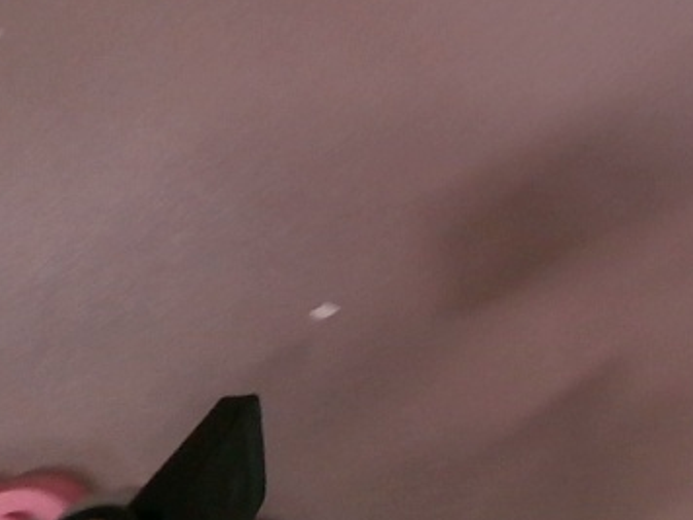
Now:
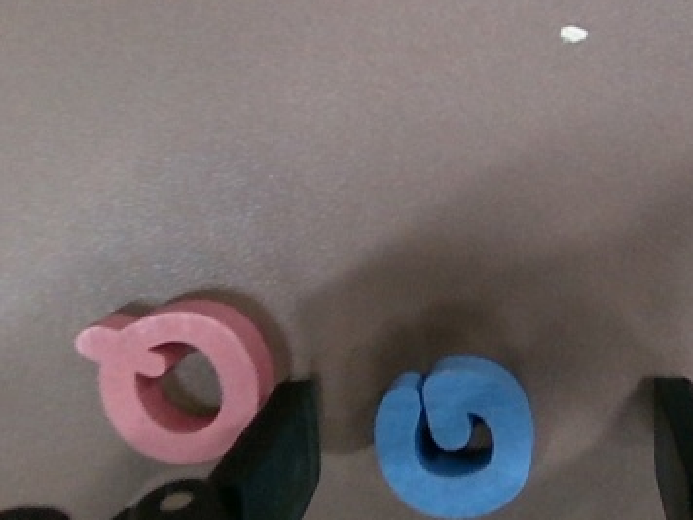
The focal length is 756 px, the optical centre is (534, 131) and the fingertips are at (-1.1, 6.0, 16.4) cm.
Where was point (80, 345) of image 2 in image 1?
out of view
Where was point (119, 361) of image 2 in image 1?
out of view
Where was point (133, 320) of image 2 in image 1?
out of view
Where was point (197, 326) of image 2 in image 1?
[38, 501]
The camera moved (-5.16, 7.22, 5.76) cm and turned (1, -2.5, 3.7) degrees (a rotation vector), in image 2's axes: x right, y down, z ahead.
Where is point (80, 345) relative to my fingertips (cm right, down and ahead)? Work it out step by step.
Same point in image 1: out of view, so can't triangulate
Depth ≈ 14.7 cm
Right of the camera = (x − centre x) × depth / focal length = (80 − 534) × 14.7 / 756 = -8.8 cm
Down from the camera = (y − centre y) × depth / focal length = (345 − 131) × 14.7 / 756 = 4.2 cm
From the fingertips = (right, down, depth) − fingertips = (-8.8, 4.2, 14.7) − (-1.1, 6.0, 16.4) = (-7.7, -1.8, -1.7) cm
Between the fingers? no
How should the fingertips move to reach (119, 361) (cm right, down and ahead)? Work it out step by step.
Same point in image 1: out of view, so can't triangulate
Depth ≈ 14.6 cm
Right of the camera = (x − centre x) × depth / focal length = (119 − 534) × 14.6 / 756 = -8.0 cm
Down from the camera = (y − centre y) × depth / focal length = (361 − 131) × 14.6 / 756 = 4.4 cm
From the fingertips = (right, down, depth) − fingertips = (-8.0, 4.4, 14.6) − (-1.1, 6.0, 16.4) = (-6.9, -1.6, -1.8) cm
Between the fingers? no
